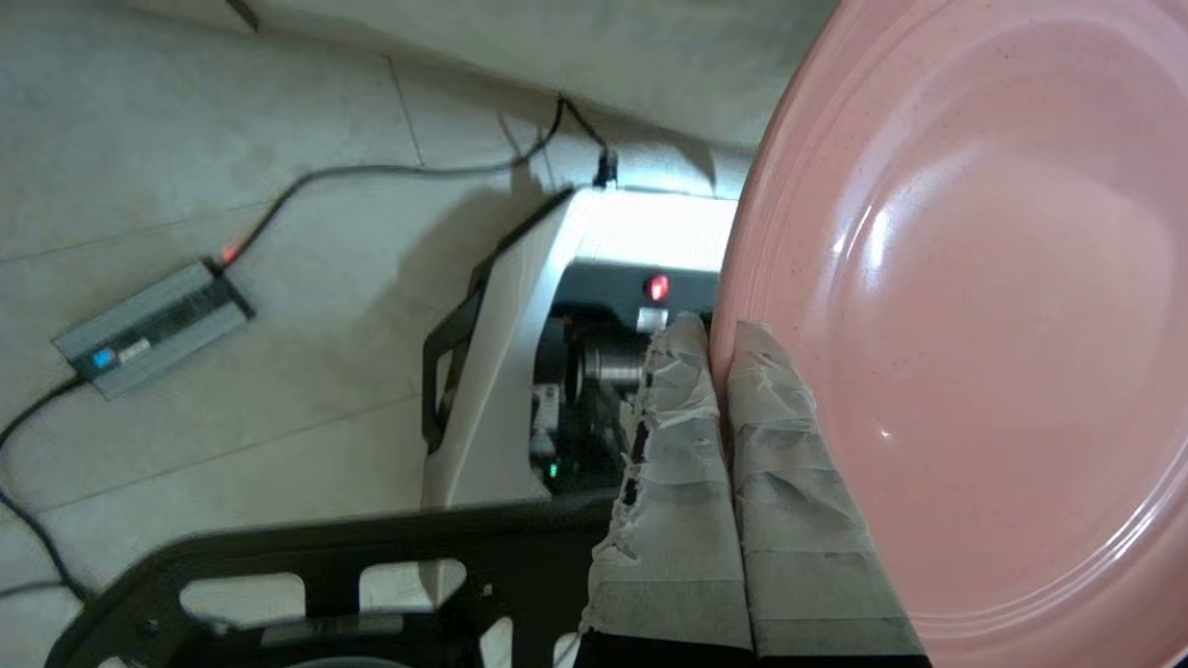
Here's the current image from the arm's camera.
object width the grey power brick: 102mm
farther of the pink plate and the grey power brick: The grey power brick
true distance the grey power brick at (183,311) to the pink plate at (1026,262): 1020mm
